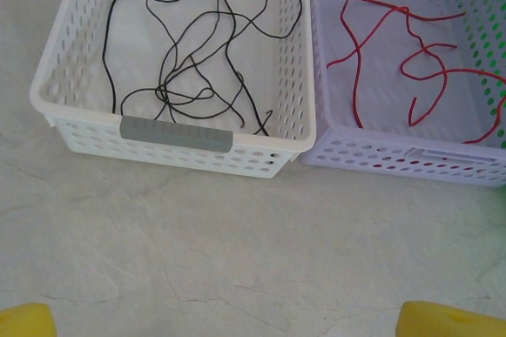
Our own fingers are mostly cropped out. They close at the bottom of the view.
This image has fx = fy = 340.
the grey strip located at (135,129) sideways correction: left 61 millimetres
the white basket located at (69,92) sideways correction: left 132 millimetres
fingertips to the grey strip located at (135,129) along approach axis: 164 millimetres
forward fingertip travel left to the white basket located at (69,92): 233 millimetres
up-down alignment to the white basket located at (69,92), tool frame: up 21 millimetres
